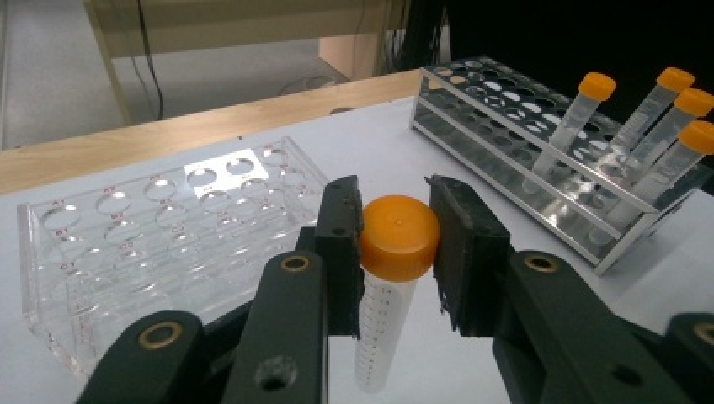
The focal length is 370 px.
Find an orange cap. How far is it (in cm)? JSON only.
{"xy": [596, 86], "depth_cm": 25.4}
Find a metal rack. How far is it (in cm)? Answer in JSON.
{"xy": [487, 113], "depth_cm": 32.9}
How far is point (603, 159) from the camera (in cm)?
28.2
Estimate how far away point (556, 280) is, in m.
0.067
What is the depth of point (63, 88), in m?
1.691
